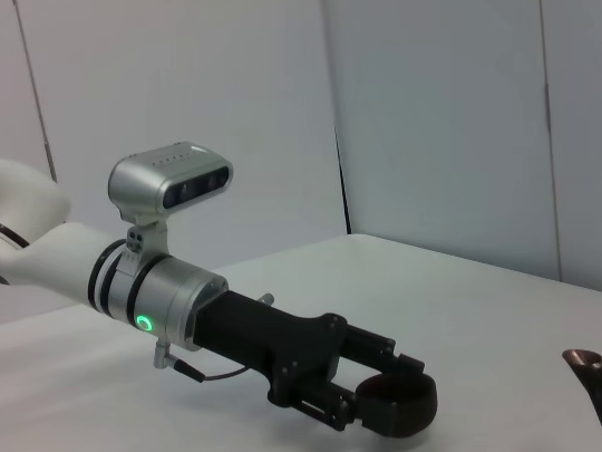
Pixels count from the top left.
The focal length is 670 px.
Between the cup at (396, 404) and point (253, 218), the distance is 59 cm.
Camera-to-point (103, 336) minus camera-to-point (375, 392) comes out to 30 cm.
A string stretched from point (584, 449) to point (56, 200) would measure 41 cm.
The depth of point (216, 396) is 55 cm.
